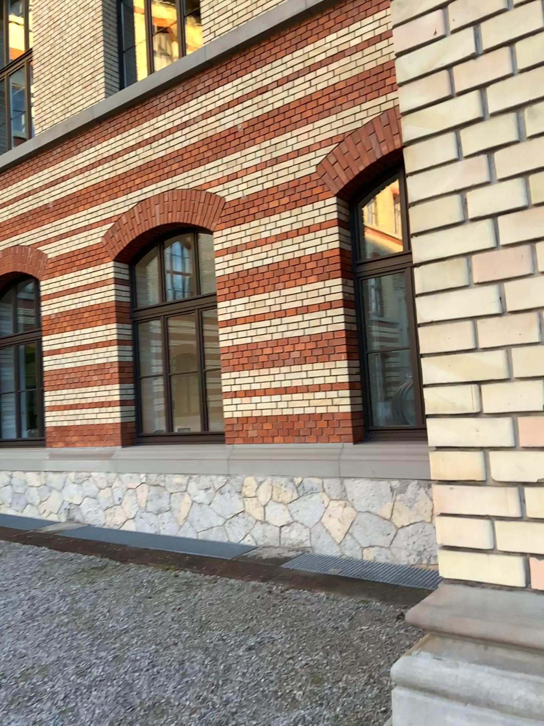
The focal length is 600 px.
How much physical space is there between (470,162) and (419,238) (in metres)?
0.19

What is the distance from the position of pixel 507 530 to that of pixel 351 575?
3457mm

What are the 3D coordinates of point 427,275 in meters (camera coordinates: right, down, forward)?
(0.35, -0.18, 1.35)

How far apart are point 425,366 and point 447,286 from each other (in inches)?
7.1

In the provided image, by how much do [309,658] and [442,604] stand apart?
2.47 meters

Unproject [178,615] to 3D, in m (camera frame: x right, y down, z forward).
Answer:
(-0.64, 1.82, 4.19)

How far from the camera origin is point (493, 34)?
1.26 meters

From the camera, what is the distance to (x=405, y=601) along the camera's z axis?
4.14 m

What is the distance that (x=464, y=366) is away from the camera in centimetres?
129

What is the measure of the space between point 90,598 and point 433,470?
4097 mm

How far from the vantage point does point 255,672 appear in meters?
3.30

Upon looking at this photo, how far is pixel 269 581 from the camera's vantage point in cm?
473

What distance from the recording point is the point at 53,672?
343 cm

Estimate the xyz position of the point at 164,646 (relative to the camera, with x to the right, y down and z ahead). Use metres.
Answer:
(-0.66, 1.79, 3.70)

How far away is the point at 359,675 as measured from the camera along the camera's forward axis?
3188 mm

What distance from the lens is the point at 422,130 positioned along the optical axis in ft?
4.46

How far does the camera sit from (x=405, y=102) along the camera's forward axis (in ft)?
4.58

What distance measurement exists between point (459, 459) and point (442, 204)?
0.56 m
